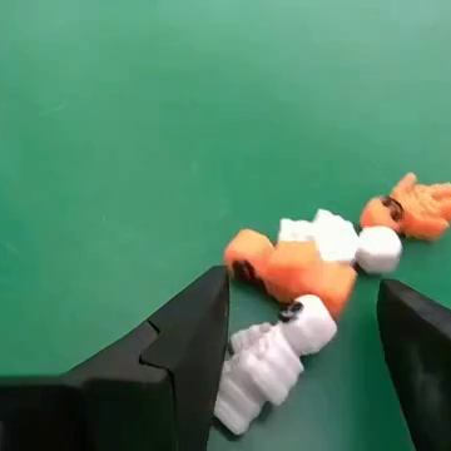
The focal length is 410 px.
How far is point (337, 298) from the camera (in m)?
0.106
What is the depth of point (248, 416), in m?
0.095
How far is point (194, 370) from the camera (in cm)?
7.7
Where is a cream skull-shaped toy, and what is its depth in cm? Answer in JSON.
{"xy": [263, 368], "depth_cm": 9.4}
